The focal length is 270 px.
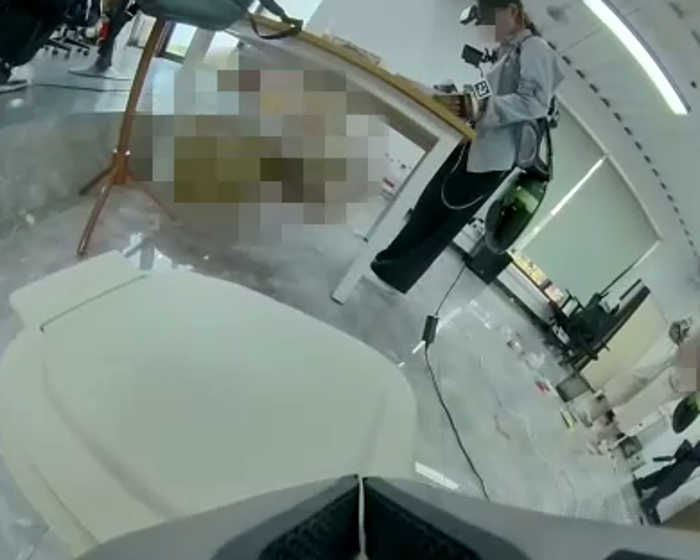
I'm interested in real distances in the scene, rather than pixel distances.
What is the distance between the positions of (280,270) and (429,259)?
688mm

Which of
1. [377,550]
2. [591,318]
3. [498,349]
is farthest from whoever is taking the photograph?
[591,318]

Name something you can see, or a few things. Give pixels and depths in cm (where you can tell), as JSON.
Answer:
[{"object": "lid", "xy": [183, 401]}, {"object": "standing person", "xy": [489, 130], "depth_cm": 96.9}]

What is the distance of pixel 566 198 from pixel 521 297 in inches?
57.52

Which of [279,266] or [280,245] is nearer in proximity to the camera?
[279,266]

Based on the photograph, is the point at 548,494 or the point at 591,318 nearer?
the point at 548,494

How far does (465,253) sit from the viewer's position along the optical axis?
11.107 feet

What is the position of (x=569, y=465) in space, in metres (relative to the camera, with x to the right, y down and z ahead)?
(1.293, 1.007, 1.041)

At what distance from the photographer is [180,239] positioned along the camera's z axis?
2.951 feet

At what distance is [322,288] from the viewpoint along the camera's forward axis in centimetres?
112.0

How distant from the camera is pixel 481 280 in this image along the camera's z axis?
311.6 cm

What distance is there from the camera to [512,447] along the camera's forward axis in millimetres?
924

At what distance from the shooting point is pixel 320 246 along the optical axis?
4.645 ft

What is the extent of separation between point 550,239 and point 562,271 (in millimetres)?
510

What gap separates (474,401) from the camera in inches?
41.56

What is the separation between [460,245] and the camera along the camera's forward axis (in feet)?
11.19

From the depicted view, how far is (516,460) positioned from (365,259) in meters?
1.07

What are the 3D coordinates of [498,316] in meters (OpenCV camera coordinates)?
(1.407, 0.307, 2.354)
